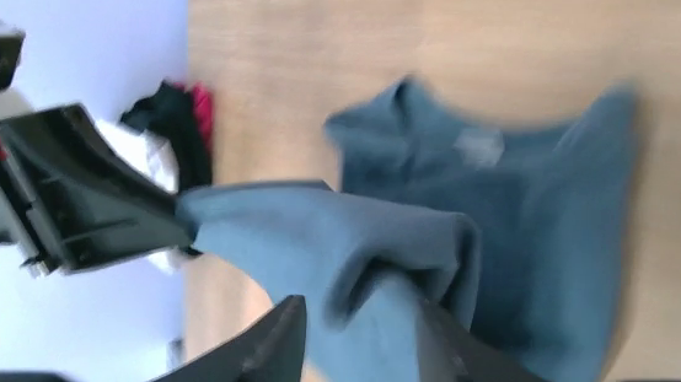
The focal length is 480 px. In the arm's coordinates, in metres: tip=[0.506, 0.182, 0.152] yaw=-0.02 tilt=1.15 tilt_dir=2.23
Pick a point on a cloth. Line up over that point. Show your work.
Cloth: at (513, 224)
Going straight down, the gripper lands at: (573, 277)
Offset right in the image ≈ -0.033 m
Offset up in the image ≈ 0.023 m
Image right, in the arm's axes = (cos(yaw), sin(yaw)) = (cos(-0.02), sin(-0.02)) = (1.000, -0.020)
Image up, in the arm's axes = (-sin(yaw), cos(yaw)) = (0.020, 1.000)
Move = offset right · image right + offset up · image up = -0.033 · (1.000, -0.020) + 0.023 · (0.020, 1.000) = (-0.033, 0.024) m
New position = tip + move = (0.506, 0.182) + (-0.033, 0.024) = (0.473, 0.206) m
Distance to move = √((-0.033)² + 0.024²) = 0.041 m
Lined up already (within 0.02 m)? 0.041 ≥ 0.02, so no
